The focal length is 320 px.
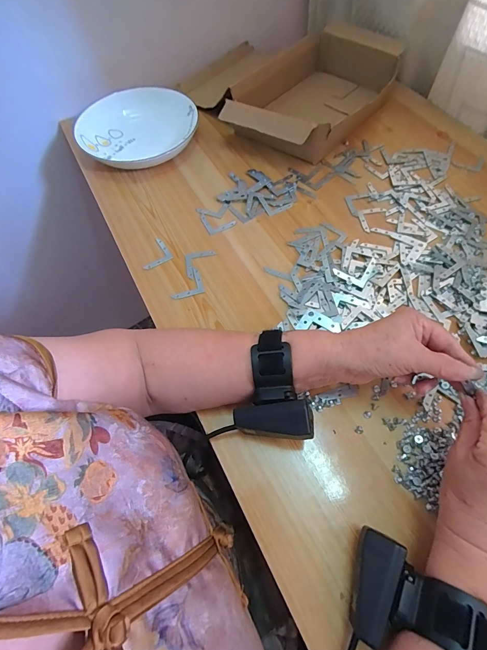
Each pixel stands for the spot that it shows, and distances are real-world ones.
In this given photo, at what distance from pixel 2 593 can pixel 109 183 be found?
0.529m

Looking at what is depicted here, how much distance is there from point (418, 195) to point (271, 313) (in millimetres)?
300

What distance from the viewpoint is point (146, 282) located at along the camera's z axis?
0.417 m

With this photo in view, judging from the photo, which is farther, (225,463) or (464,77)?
(464,77)

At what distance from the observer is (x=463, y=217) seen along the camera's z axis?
1.487 feet

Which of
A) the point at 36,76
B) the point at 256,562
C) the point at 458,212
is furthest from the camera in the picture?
the point at 36,76

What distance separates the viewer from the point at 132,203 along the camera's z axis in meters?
0.494

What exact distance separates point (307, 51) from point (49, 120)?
0.556m

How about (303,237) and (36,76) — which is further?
(36,76)

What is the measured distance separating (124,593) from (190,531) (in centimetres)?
5.2

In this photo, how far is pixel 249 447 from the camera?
1.047ft

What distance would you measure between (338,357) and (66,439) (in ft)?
0.681

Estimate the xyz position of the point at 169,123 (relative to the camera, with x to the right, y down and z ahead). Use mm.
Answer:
(-130, -355, 578)

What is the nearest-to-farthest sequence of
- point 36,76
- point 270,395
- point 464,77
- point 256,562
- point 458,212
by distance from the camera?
point 270,395, point 256,562, point 458,212, point 464,77, point 36,76

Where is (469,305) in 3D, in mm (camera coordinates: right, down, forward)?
(265, -23, 380)

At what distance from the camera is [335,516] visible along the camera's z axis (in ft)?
0.946

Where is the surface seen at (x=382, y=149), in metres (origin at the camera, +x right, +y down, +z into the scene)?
(0.229, -0.290, 0.538)

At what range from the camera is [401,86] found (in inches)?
25.11

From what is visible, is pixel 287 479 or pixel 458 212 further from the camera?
pixel 458 212

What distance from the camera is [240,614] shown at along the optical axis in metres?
0.190

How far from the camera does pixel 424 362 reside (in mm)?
262

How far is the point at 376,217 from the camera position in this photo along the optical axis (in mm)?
464

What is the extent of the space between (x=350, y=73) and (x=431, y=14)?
15.0 centimetres
